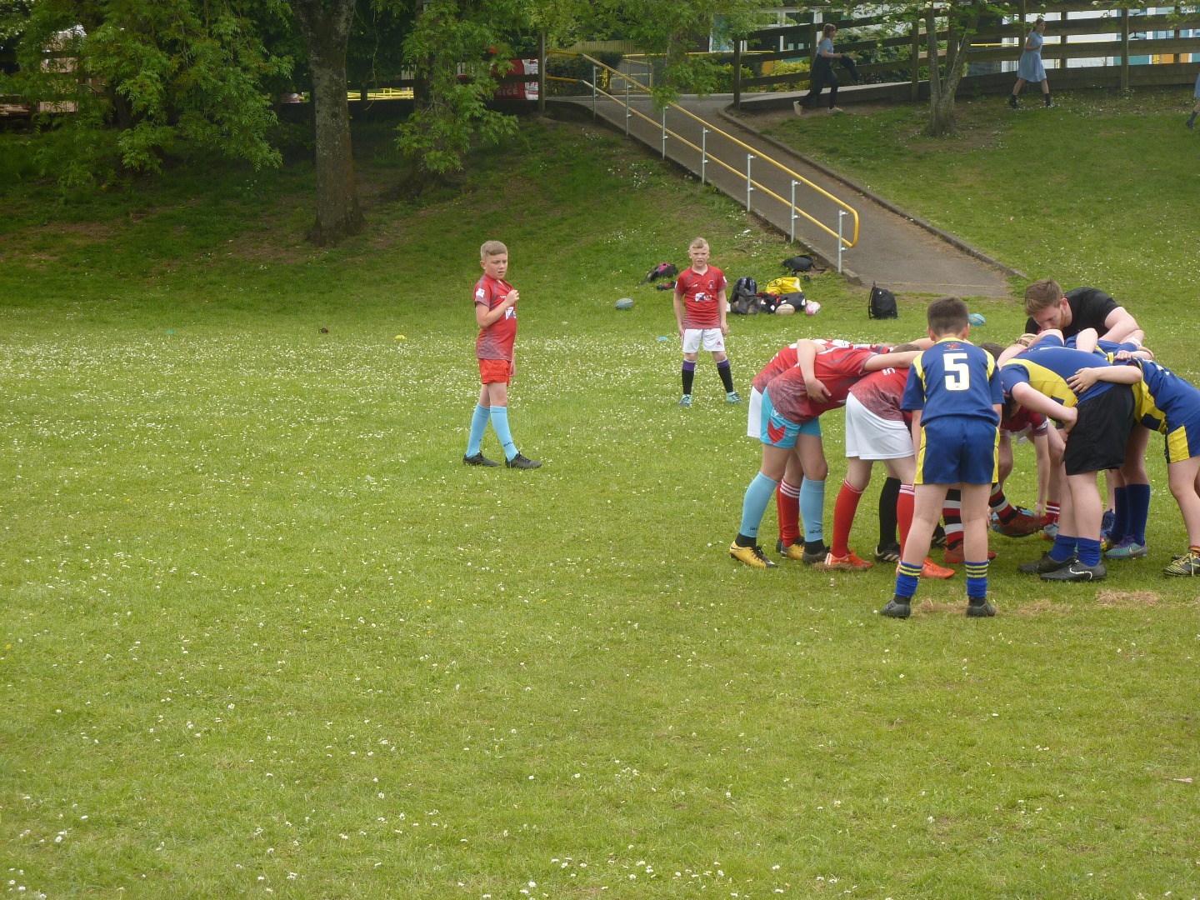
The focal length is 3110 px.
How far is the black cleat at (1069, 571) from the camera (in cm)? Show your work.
Endpoints: (1041, 574), (1106, 574)
Real size ≈ 28.1 cm
Apparent size = 1106 - 1041 = 65 px
Depth = focal length * real size / apparent size = 3110 * 28.1 / 65 = 1344.5 cm
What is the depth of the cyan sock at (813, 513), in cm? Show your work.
Endpoints: (812, 479), (808, 542)
Real size ≈ 28.2 cm
Apparent size = sqrt((812 - 808)^2 + (542 - 479)^2) = 63 px
Depth = focal length * real size / apparent size = 3110 * 28.2 / 63 = 1392.1 cm
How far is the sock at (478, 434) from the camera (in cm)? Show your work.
Endpoints: (483, 406), (470, 457)
Real size ≈ 33.4 cm
Apparent size = sqrt((483 - 470)^2 + (457 - 406)^2) = 53 px
Depth = focal length * real size / apparent size = 3110 * 33.4 / 53 = 1959.9 cm
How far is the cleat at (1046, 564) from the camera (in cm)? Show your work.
Endpoints: (1017, 569), (1076, 556)
Real size ≈ 26.2 cm
Apparent size = sqrt((1076 - 1017)^2 + (569 - 556)^2) = 60 px
Depth = focal length * real size / apparent size = 3110 * 26.2 / 60 = 1358.0 cm
